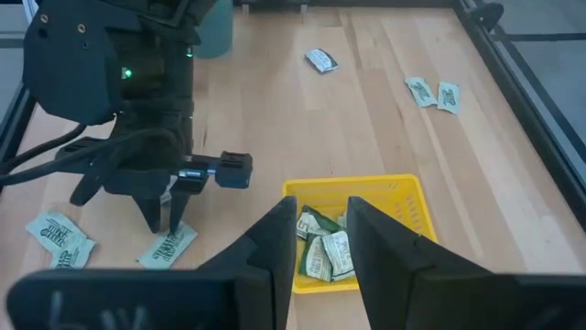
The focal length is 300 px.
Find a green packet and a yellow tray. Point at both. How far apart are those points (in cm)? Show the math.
Green packet: at (316, 265), depth ≈ 32.2 cm
Yellow tray: at (391, 192), depth ≈ 35.0 cm
Offset across the image ≈ 12.0 cm
Depth offset = 35.0 − 32.2 = 2.8 cm
Distance = √(offset across the image² + depth offset²) = √(12.0² + 2.8²) = 12.3 cm
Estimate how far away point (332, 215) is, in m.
0.35
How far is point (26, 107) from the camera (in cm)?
40.0
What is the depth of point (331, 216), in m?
0.35
